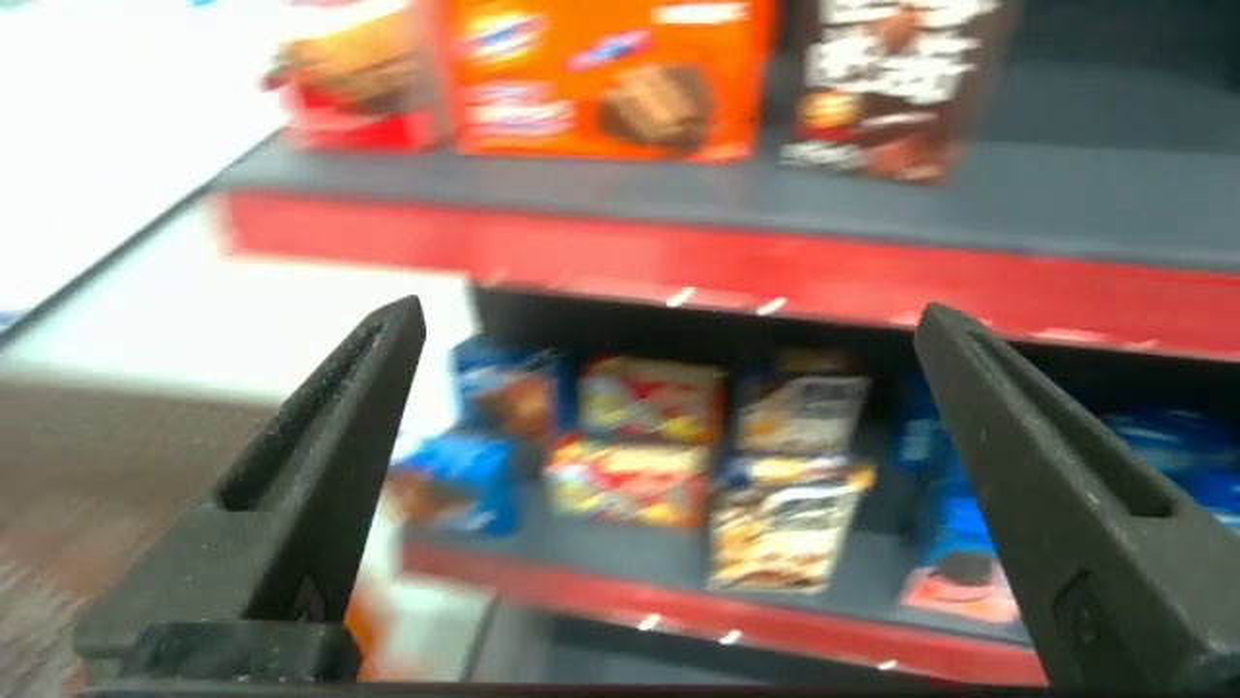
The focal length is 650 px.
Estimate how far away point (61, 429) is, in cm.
33.3
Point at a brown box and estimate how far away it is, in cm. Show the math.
Position in the image: (901, 55)
Endpoints: (802, 69), (980, 93)
Span in pixels = √((980 - 802)² + (93 - 69)²) = 180 px
Actual span ≈ 9.1 cm
Depth = focal length · actual span / span in pixels = 650 · 9.1 / 180 = 32.9 cm
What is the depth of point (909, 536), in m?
0.624
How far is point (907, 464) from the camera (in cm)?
70.0
